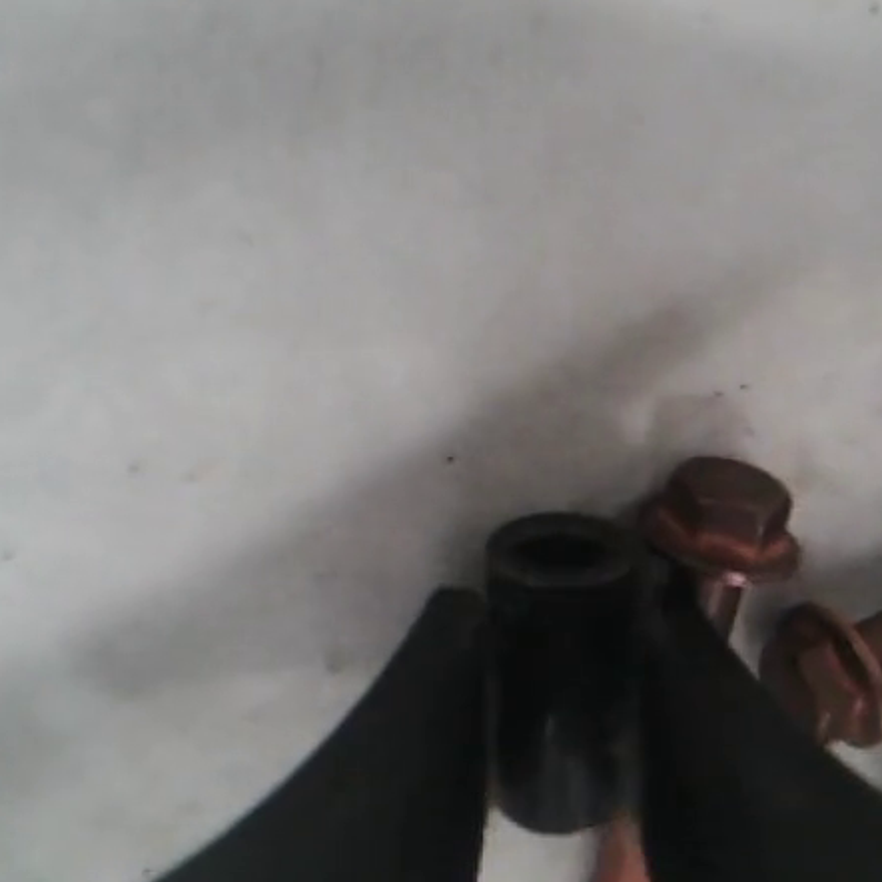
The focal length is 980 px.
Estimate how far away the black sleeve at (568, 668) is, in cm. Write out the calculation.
Physical span: about 3.5 cm
Endpoints: (568, 513), (568, 833)
Span in the image = 833 - 513 = 320 px
Depth = focal length * physical span / span in the image = 980 * 3.5 / 320 = 10.7 cm
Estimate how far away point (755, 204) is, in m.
0.130
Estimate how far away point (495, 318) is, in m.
0.122
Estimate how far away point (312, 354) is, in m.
0.115
